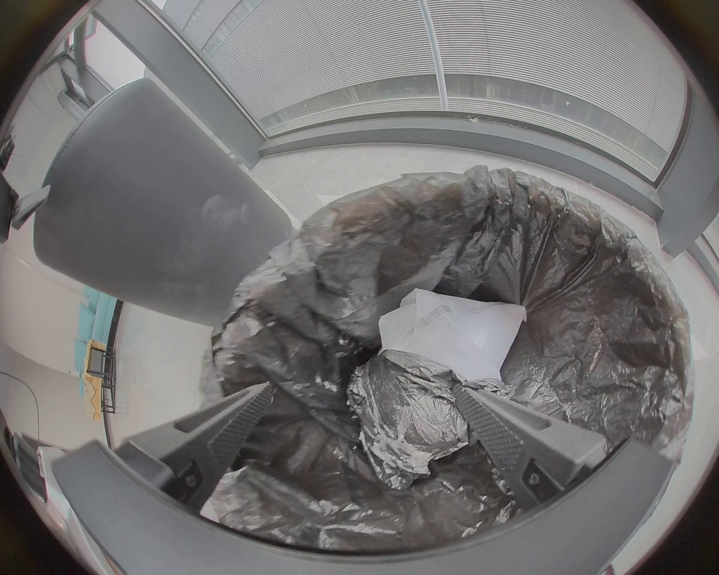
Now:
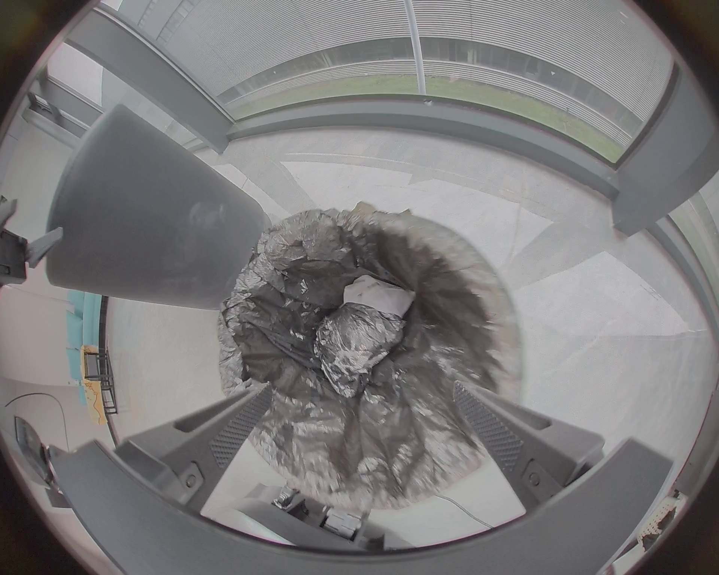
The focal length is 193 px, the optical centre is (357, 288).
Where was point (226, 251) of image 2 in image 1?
[242, 259]
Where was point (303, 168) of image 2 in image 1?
[337, 183]
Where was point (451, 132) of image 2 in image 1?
[497, 149]
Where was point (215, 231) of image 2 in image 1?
[233, 233]
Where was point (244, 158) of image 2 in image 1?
[274, 173]
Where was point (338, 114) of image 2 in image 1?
[376, 130]
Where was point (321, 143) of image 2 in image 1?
[358, 158]
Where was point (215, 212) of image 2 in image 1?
[235, 211]
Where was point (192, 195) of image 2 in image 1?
[211, 186]
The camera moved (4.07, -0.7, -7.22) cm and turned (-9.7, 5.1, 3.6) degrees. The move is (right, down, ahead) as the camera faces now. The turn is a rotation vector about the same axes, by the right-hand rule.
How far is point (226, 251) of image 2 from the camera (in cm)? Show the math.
Match in image 1: (242, 259)
Lens distortion: too large to triangulate
Depth ≈ 32.0 cm
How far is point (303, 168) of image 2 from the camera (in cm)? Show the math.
Match in image 1: (337, 183)
Lens distortion: too large to triangulate
Depth ≈ 47.0 cm
